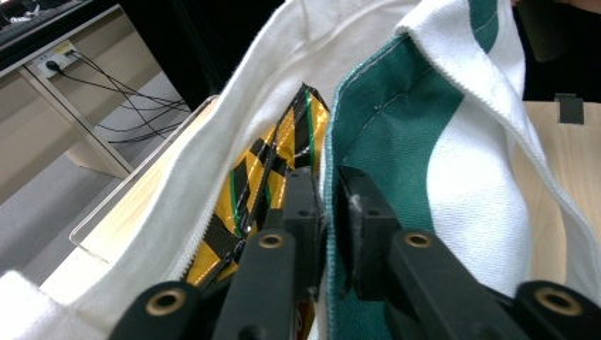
Which of the two, the spot at pixel (165,135) or the spot at pixel (495,172), is further from the camera? Tell me briefly.
I'd go with the spot at pixel (165,135).
Which of the two, the yellow-black packet at (272,166) or the spot at pixel (47,149), is further from the camera? Tell me briefly.
I'd go with the spot at pixel (47,149).
Which of the two, the spot at pixel (118,116) or the spot at pixel (116,85), is further from the camera? Tell me briefly.
I'd go with the spot at pixel (118,116).
